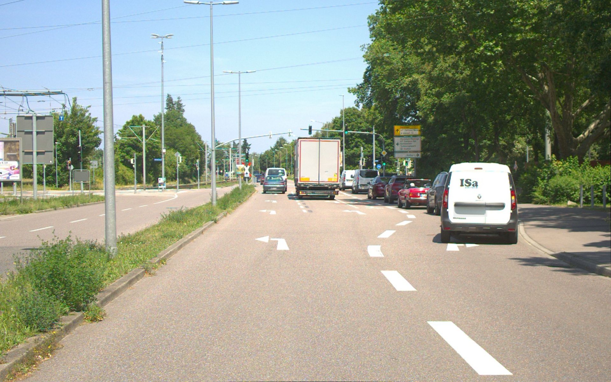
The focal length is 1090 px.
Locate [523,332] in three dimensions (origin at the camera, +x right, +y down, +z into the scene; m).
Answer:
(2.21, 1.45, 10.94)

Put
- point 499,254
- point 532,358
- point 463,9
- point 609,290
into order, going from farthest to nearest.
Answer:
1. point 463,9
2. point 499,254
3. point 609,290
4. point 532,358

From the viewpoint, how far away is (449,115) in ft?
247

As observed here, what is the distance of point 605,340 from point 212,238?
16.2m

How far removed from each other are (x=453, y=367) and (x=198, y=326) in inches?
123

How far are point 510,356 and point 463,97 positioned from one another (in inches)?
2407

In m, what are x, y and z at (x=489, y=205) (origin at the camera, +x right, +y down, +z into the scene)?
(4.05, 0.39, 23.66)

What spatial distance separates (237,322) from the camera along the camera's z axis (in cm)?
1130

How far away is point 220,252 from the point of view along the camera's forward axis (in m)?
21.4

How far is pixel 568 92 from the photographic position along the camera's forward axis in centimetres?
6401

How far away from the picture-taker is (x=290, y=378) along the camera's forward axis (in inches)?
327

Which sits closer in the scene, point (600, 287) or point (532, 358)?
point (532, 358)

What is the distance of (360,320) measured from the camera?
1151cm

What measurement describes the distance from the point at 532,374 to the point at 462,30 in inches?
1717

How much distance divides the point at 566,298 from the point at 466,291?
1370 millimetres

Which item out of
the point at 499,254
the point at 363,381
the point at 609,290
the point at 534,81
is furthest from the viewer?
the point at 534,81

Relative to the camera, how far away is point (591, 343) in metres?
10.0

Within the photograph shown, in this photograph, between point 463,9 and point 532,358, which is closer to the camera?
point 532,358

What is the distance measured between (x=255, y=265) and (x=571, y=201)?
3180cm

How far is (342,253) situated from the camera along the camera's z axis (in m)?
21.3

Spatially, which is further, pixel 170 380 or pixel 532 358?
pixel 532 358

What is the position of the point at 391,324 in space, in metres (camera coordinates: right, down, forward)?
(0.91, 1.41, 11.26)

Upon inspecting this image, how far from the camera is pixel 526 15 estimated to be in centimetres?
5474
